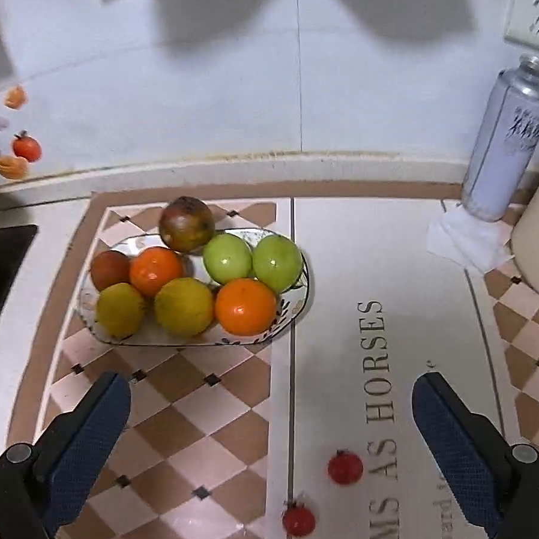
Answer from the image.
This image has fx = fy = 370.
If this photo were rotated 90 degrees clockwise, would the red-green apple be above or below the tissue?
above
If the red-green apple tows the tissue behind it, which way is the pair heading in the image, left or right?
left
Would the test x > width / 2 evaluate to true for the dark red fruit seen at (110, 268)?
no
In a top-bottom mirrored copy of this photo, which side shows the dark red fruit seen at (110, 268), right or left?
left
